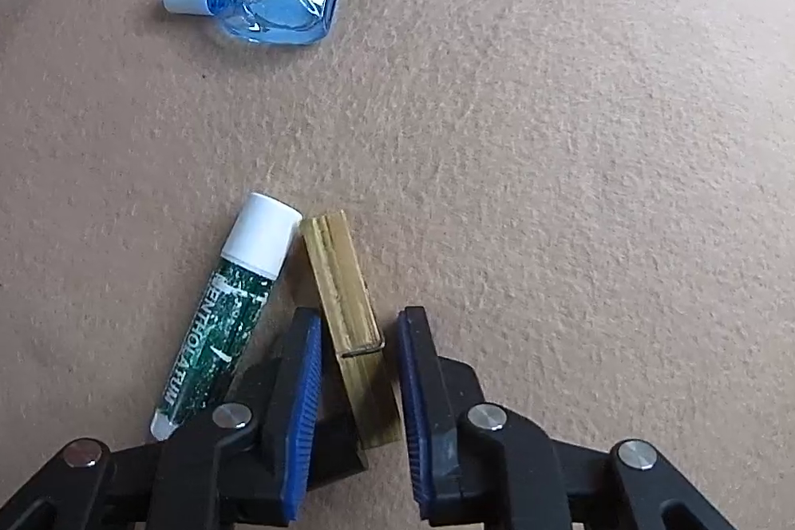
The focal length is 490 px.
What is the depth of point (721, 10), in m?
0.148
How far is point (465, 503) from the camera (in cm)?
6.4
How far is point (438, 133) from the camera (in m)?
0.139
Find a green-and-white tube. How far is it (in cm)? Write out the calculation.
Position in the image: (251, 259)
Edge pixels: (196, 310), (250, 334)
Size in pixels = √((250 − 196)² + (334 − 310)²) = 59 px
Real size ≈ 1.5 cm
Distance = focal length × real size / size in pixels = 490 × 1.5 / 59 = 12.5 cm
